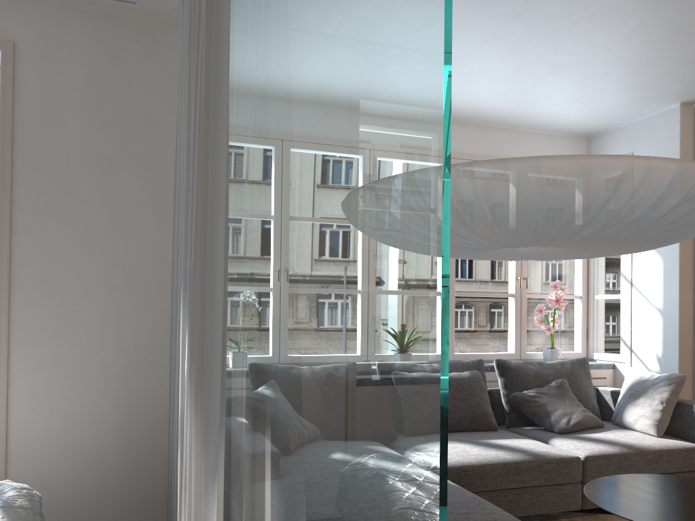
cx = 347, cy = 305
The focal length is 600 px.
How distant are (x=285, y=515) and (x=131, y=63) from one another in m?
2.83

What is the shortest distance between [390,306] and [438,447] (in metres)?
0.18

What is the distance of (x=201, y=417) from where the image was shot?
1.57 m

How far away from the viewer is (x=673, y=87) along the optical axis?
4.14m

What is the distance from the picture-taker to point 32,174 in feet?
9.94

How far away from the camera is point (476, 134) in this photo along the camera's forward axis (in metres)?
4.96

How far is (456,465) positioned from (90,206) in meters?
2.35

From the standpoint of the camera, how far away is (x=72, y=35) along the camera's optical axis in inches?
122

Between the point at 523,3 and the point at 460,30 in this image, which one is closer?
the point at 523,3

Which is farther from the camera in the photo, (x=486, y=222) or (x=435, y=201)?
(x=486, y=222)

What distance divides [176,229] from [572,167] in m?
1.77

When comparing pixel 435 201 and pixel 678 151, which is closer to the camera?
pixel 435 201

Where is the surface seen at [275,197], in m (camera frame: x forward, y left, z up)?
(1.30, 0.16, 0.24)

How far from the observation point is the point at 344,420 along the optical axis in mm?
841

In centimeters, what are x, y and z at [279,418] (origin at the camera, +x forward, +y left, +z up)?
(123, 14, -23)

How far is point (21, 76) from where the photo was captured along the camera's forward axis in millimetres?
3018

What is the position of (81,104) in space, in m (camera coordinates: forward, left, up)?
(3.11, 1.38, 1.04)

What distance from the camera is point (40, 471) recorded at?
3.03 m

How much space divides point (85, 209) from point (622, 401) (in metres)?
3.62

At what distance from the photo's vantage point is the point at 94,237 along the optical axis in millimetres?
3123

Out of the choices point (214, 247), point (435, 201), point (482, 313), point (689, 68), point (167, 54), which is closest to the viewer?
point (435, 201)

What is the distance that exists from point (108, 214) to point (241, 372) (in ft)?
6.12

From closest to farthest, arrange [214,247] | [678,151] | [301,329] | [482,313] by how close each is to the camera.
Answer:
[301,329]
[214,247]
[678,151]
[482,313]
